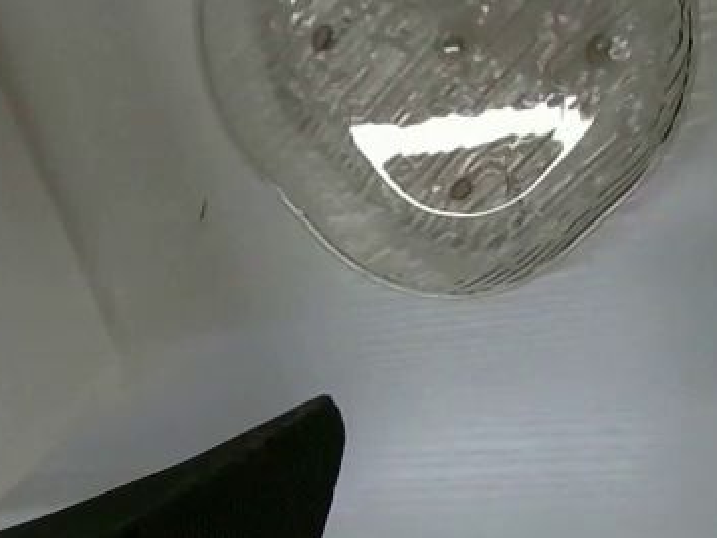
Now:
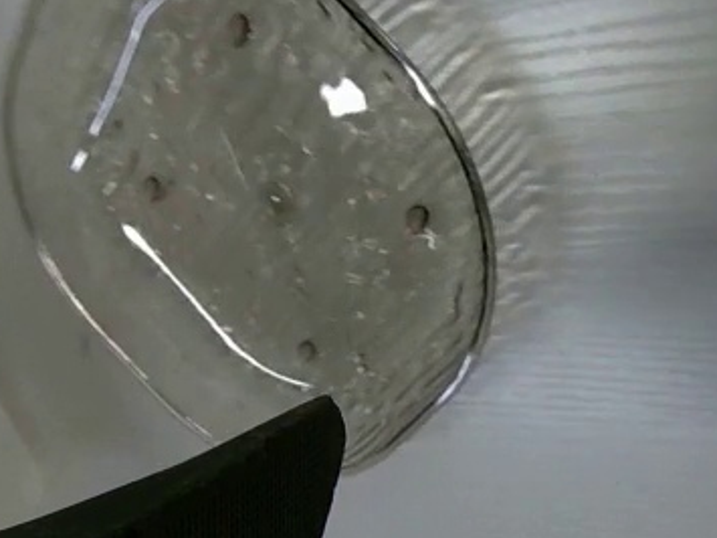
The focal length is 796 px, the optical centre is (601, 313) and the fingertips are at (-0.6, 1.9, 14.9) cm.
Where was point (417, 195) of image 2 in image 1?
[606, 24]
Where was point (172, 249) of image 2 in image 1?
[333, 98]
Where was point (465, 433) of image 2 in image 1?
[610, 260]
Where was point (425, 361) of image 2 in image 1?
[585, 191]
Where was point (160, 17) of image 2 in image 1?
out of view
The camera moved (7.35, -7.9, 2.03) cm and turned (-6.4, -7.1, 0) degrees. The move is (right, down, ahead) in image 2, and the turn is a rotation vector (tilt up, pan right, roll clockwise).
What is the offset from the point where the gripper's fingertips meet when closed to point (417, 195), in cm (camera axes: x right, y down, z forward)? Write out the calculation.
In image 1: (606, 24)
Lens distortion: small
Without the rotation = (606, 24) rotated by (6.4, 7.1, 0) degrees = (708, -85)
Disparity in x = 708 - 417 = 291 px
Pixels from centre = 708 - 601 = 107 px
Depth = (focal length · move right - pixels from centre · move ahead) / disparity = (796 · 7.35 - 107 · 2.03) / 291 = (5850.6 - 217.21) / 291 = 5633.39 / 291 = 19.4 cm
Right of the camera = (x - centre x) · depth / focal length = (417 - 601) · 19.4 / 796 = -4.5 cm
Down from the camera = (y - centre y) · depth / focal length = (195 - 313) · 19.4 / 796 = -2.9 cm
From the fingertips = (right, down, depth) - fingertips = (-4.5, -2.9, 19.4) - (-0.6, 1.9, 14.9) = (-3.9, -4.8, 4.5) cm
Between the fingers? no
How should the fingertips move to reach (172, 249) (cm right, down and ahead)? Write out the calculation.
In image 1: (333, 98)
Lens distortion: small
Without the rotation = (333, 98) rotated by (6.4, 7.1, 0) degrees = (431, 8)
Disparity in x = 431 - 172 = 259 px
Pixels from centre = 431 - 601 = -170 px
Depth = (focal length · move right - pixels from centre · move ahead) / disparity = (796 · 7.35 - (-170) · 2.03) / 259 = (5850.6 - (-345.1)) / 259 = 6195.7 / 259 = 23.9 cm
Right of the camera = (x - centre x) · depth / focal length = (172 - 601) · 23.9 / 796 = -12.9 cm
Down from the camera = (y - centre y) · depth / focal length = (249 - 313) · 23.9 / 796 = -1.9 cm
From the fingertips = (right, down, depth) - fingertips = (-12.9, -1.9, 23.9) - (-0.6, 1.9, 14.9) = (-12.3, -3.8, 9.0) cm
Between the fingers? no
